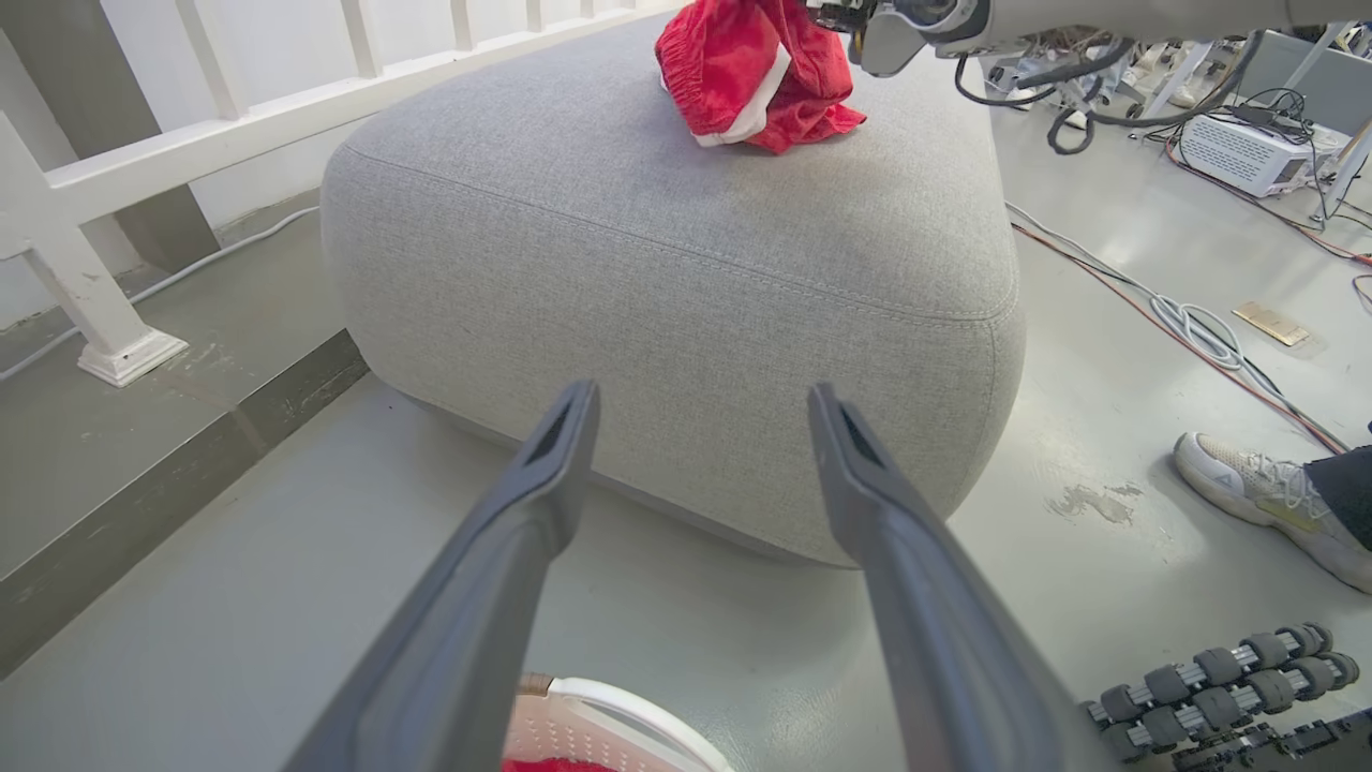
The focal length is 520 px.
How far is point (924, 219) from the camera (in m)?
0.331
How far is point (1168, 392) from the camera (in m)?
0.799
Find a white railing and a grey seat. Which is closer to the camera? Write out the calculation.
White railing: at (164, 153), depth ≈ 47.3 cm
Grey seat: at (564, 248), depth ≈ 33.3 cm
Compare the depths: 33.3 < 47.3
Closer: grey seat
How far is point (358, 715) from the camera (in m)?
0.052
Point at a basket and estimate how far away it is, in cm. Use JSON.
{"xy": [583, 722], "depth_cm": 30.2}
